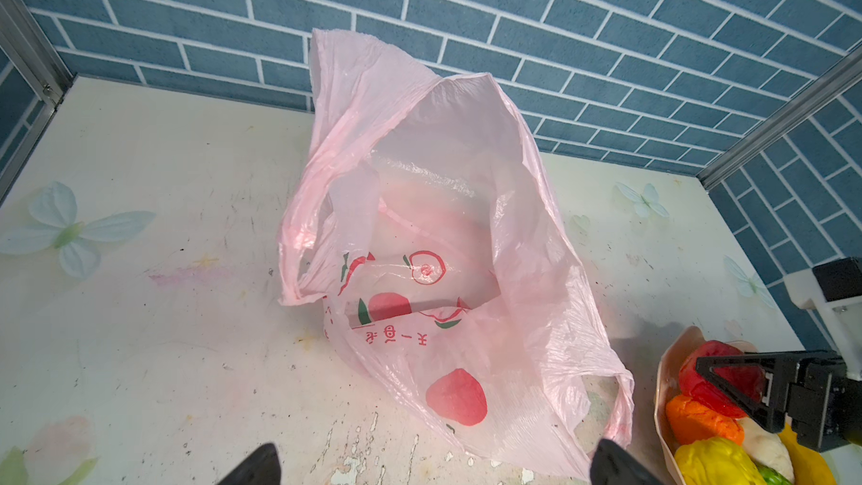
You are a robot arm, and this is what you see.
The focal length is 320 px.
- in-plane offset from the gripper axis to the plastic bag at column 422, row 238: left by 1 centimetre / down by 8 centimetres
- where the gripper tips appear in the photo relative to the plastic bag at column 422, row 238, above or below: below
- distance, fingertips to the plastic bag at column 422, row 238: 36 centimetres
